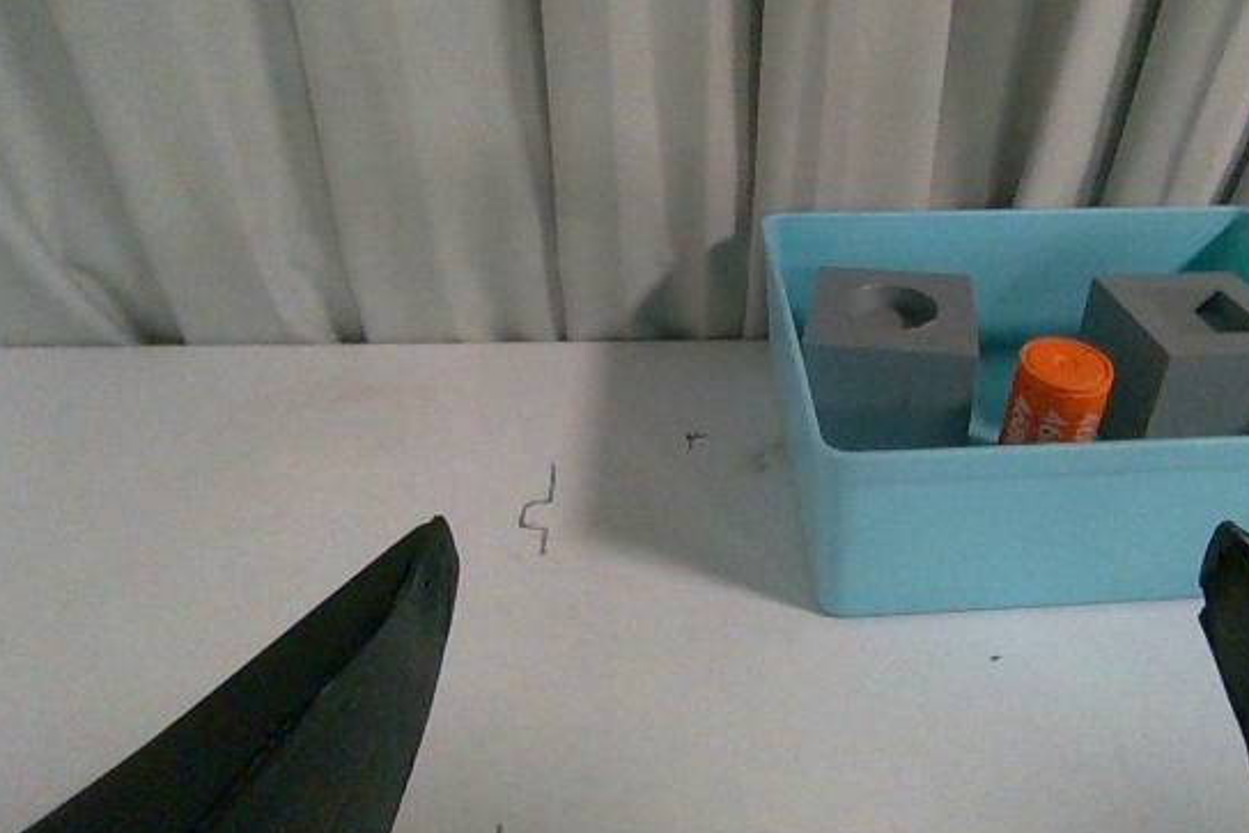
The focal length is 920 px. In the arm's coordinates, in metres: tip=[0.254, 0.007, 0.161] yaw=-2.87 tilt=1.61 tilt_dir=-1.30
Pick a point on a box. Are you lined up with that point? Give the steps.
Box: at (1096, 519)
Spot straight below the gripper: below the picture
Error right in the picture ≈ 0.157 m
Error up in the picture ≈ 0.233 m
Picture right, in the arm's axes = (cos(yaw), sin(yaw)) = (cos(-2.87), sin(-2.87)) = (-0.963, -0.268)
Picture up, in the arm's axes = (-sin(yaw), cos(yaw)) = (0.268, -0.963)
Move = error right * picture right + error up * picture up = 0.157 * (-0.963, -0.268) + 0.233 * (0.268, -0.963) = (-0.089, -0.266) m
New position = tip + move = (0.254, 0.007) + (-0.089, -0.266) = (0.165, -0.259) m
Length of the move = sqrt((-0.089)^2 + (-0.266)^2) = 0.280 m
Lined up (within 0.02 m)? 0.280 >= 0.02, so no
